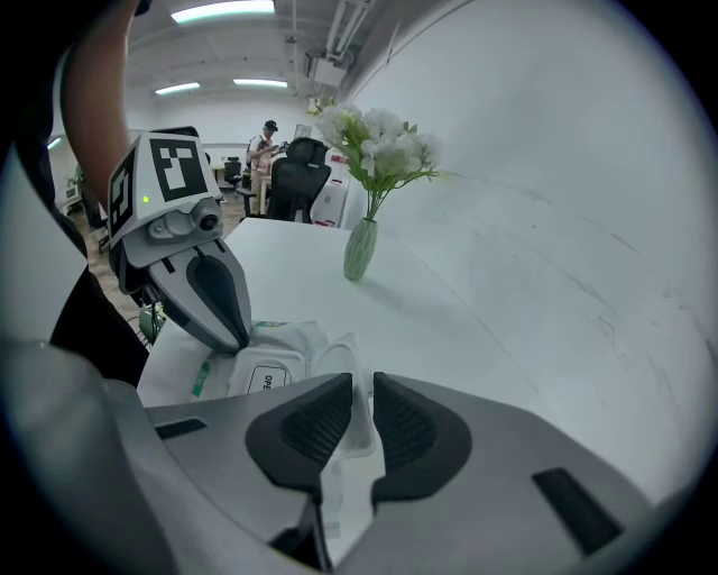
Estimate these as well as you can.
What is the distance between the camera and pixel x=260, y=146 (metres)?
Looks like 2.102 m.
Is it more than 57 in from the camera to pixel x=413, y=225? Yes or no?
No.
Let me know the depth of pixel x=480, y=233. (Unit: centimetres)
Close to 39.1 cm.
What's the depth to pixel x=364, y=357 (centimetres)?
I'd estimate 23.3 cm.
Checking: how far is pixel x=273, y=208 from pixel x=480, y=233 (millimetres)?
Close to 1399 mm.
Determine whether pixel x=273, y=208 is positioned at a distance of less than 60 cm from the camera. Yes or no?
No.
